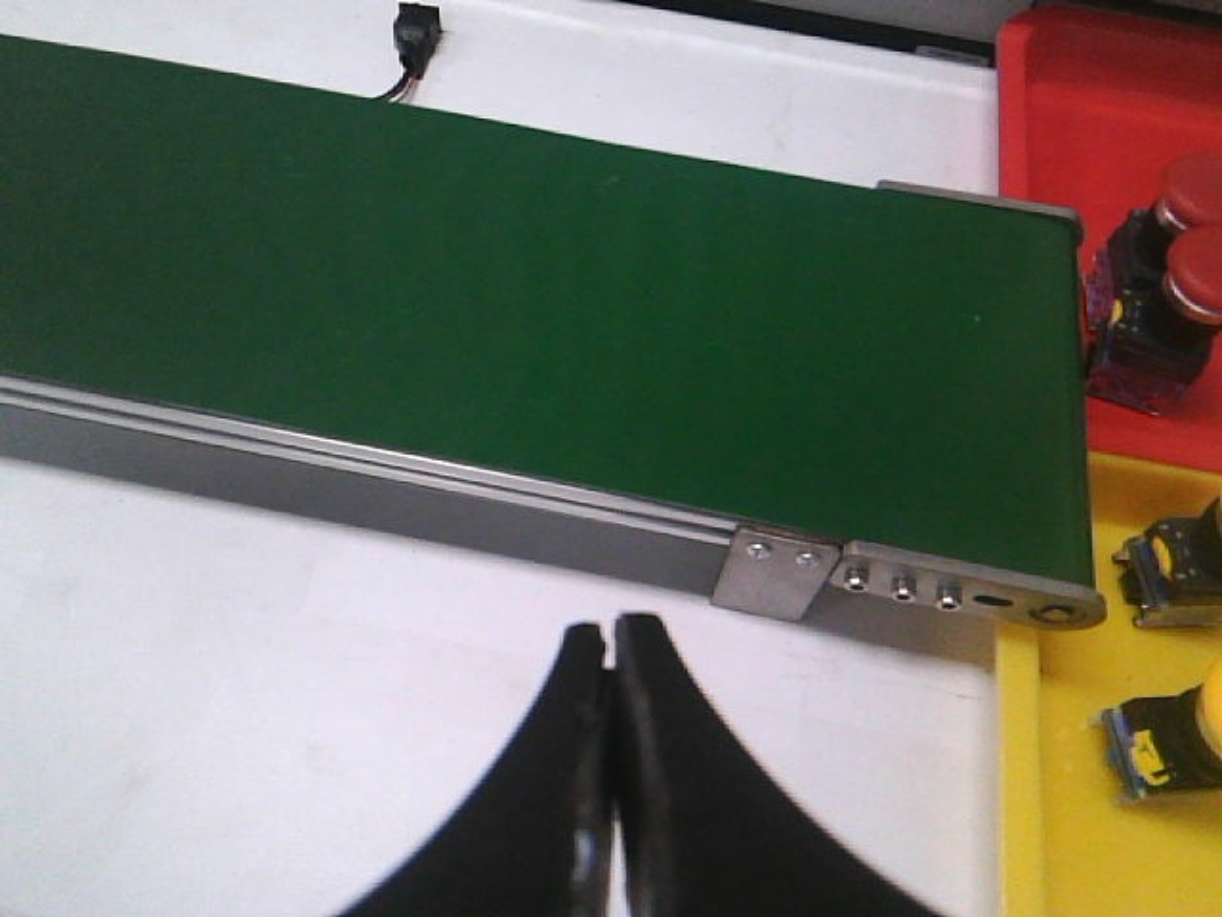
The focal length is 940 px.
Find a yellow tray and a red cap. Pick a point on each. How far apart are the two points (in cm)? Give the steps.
Yellow tray: pixel (1083, 854), depth ≈ 31.3 cm
Red cap: pixel (1194, 256), depth ≈ 34.2 cm
Gap across the image ≈ 21.0 cm
Depth gap = 34.2 − 31.3 = 2.9 cm
Total distance = √(gap across the image² + depth gap²) = √(21.0² + 2.9²) = 21.2 cm
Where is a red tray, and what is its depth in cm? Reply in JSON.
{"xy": [1110, 94], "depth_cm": 48.5}
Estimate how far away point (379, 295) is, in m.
0.33
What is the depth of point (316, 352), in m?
0.32
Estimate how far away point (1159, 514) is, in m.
0.37
